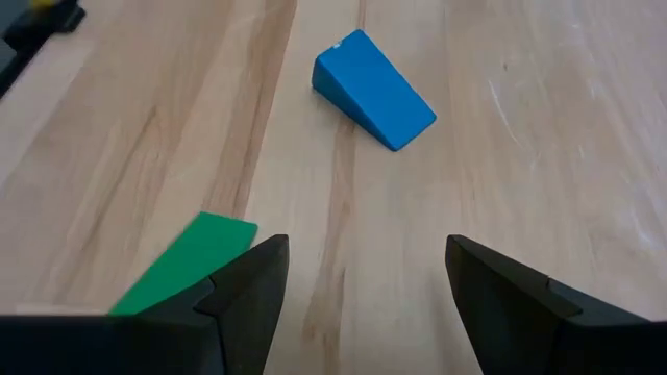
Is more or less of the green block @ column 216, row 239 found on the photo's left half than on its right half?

More.

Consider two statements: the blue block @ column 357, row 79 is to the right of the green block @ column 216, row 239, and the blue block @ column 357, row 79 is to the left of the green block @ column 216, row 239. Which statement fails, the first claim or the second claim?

The second claim.

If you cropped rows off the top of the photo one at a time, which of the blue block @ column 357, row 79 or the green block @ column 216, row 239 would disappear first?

The blue block.

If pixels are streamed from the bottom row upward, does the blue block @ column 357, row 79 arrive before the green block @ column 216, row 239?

No.

